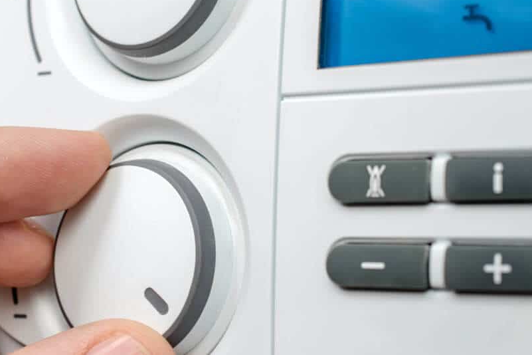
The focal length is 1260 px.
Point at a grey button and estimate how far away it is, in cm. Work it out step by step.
Location: (381, 181)
Edges: (328, 181), (429, 180)
Size in pixels = sqrt((429 - 328)^2 + (181 - 180)^2) = 101 px
Real size: about 1.8 cm
Depth = focal length * real size / size in pixels = 1260 * 1.8 / 101 = 22.5 cm
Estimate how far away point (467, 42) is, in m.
0.23
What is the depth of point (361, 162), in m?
0.23
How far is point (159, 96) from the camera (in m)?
0.25
